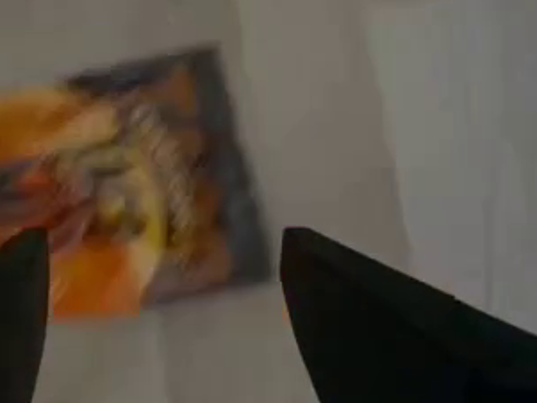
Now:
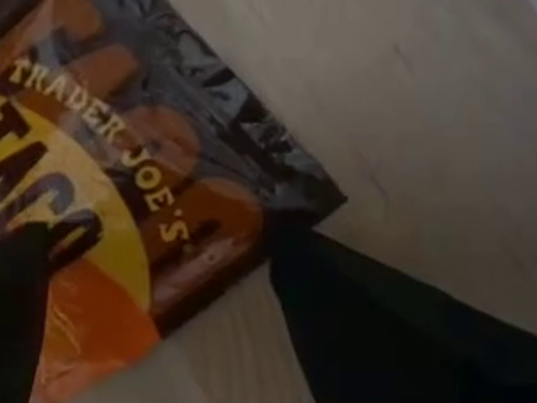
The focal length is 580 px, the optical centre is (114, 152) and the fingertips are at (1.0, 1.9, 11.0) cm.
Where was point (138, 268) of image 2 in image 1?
[151, 264]
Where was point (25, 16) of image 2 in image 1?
[152, 83]
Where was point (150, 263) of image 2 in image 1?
[159, 263]
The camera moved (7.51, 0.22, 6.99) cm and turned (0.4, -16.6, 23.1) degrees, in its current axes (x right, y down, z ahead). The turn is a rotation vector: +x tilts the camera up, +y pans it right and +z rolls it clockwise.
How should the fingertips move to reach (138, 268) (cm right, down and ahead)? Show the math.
Match in image 1: (151, 264)
Lens distortion: small
With the camera's turn undone = (151, 264) rotated by (-0.4, 16.6, -23.1) degrees = (370, 216)
Disparity in x = 370 − 138 = 232 px
Pixels from centre = 370 − 114 = 256 px
Depth = (focal length × move right − pixels from centre × move ahead) ÷ disparity = (580 × 7.51 − 256 × 6.99) ÷ 232 = (4355.8 − 1789.44) ÷ 232 = 2566.36 ÷ 232 = 11.1 cm
Right of the camera = (x − centre x) × depth ÷ focal length = (138 − 114) × 11.1 ÷ 580 = 0.5 cm
Down from the camera = (y − centre y) × depth ÷ focal length = (268 − 152) × 11.1 ÷ 580 = 2.2 cm
Offset = (right, down, depth) − fingertips = (0.5, 2.2, 11.1) − (1.0, 1.9, 11.0) = (-0.5, 0.3, 0.1) cm
Would closing now pinch that exact spot? yes
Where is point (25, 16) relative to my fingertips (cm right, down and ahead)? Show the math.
Match in image 1: (152, 83)
Lens distortion: small
With the camera's turn undone = (152, 83) rotated by (-0.4, 16.6, -23.1) degrees = (292, 39)
Disparity in x = 292 − 25 = 267 px
Pixels from centre = 292 − 114 = 178 px
Depth = (focal length × move right − pixels from centre × move ahead) ÷ disparity = (580 × 7.51 − 178 × 6.99) ÷ 267 = (4355.8 − 1244.22) ÷ 267 = 3111.58 ÷ 267 = 11.7 cm
Right of the camera = (x − centre x) × depth ÷ focal length = (25 − 114) × 11.7 ÷ 580 = -1.8 cm
Down from the camera = (y − centre y) × depth ÷ focal length = (16 − 152) × 11.7 ÷ 580 = -2.7 cm
Offset = (right, down, depth) − fingertips = (-1.8, -2.7, 11.7) − (1.0, 1.9, 11.0) = (-2.8, -4.6, 0.7) cm
Would closing now pinch that exact spot? no
